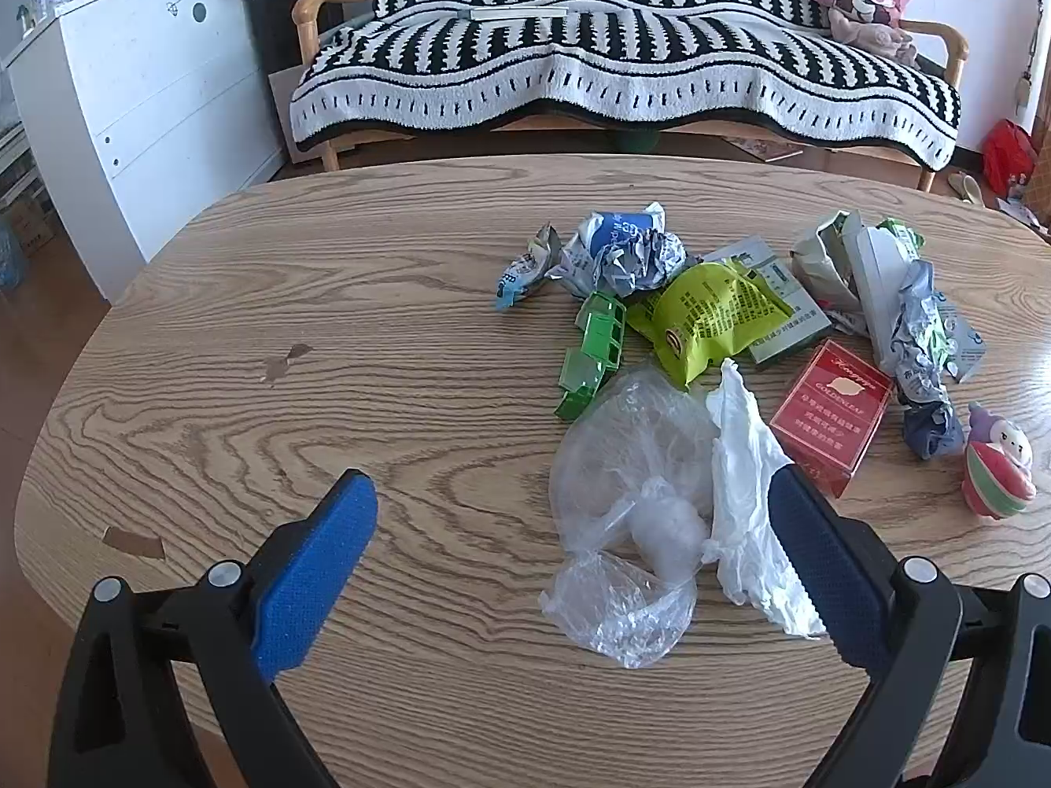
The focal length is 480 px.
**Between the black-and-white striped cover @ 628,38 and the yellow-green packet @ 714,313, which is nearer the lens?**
the yellow-green packet

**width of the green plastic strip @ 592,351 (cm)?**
2.9 cm

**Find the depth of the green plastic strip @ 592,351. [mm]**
252 mm

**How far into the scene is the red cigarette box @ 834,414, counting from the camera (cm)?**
22.8 cm

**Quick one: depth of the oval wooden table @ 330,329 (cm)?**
31.2 cm

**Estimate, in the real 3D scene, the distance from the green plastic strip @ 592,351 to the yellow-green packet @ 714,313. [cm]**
7.1 cm

